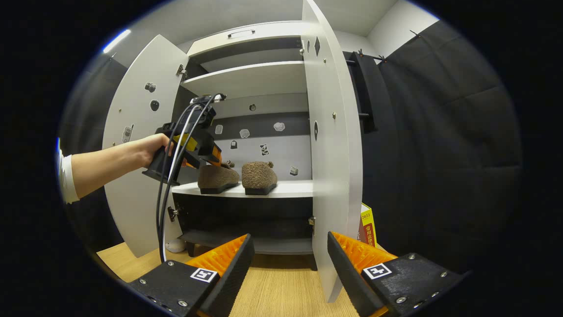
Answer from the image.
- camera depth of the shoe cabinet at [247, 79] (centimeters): 53
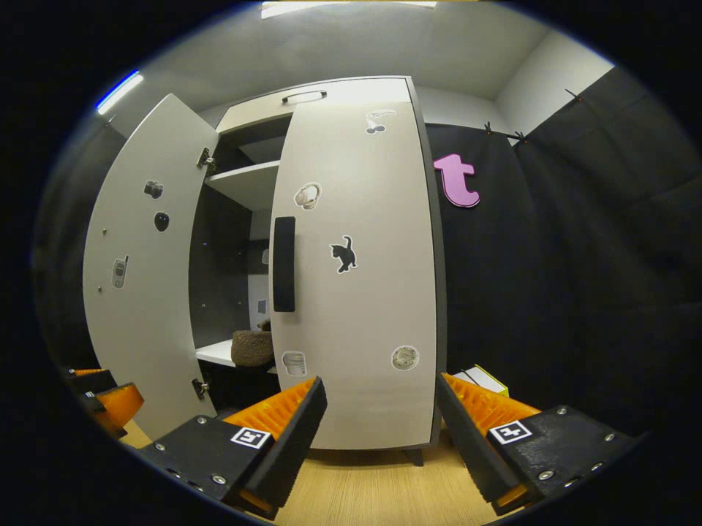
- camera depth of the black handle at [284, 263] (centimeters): 31
